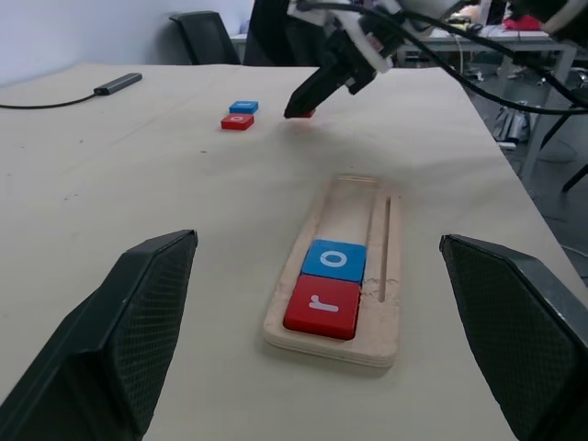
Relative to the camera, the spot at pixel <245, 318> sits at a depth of 19.9 centimetres.
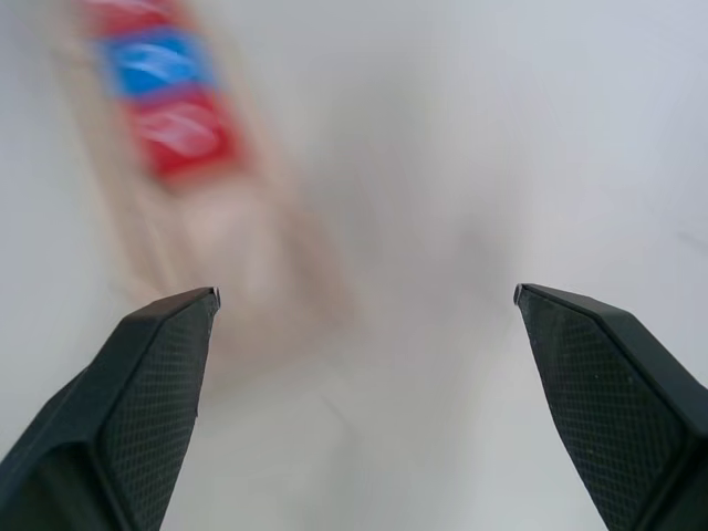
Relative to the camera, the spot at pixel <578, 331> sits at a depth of 7.7 centimetres.
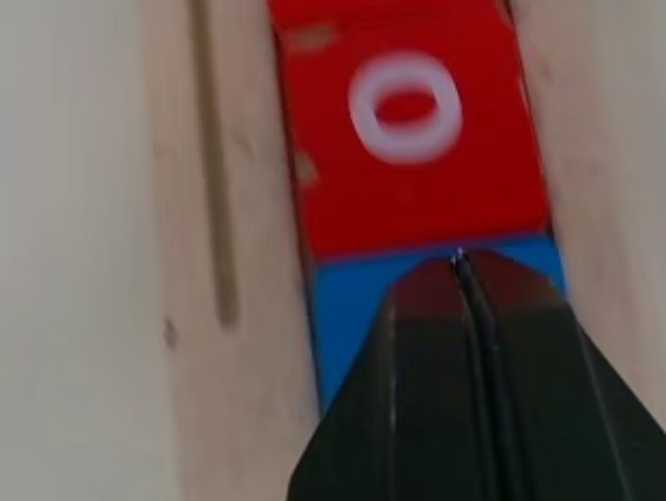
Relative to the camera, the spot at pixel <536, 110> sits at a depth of 12.0 centimetres.
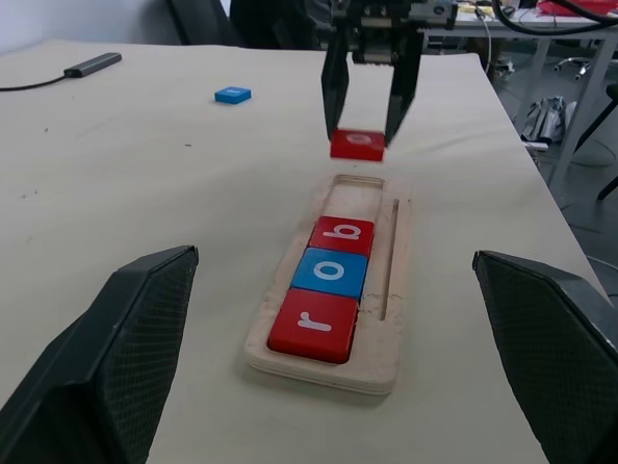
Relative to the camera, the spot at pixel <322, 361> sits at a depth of 17.6 centimetres.
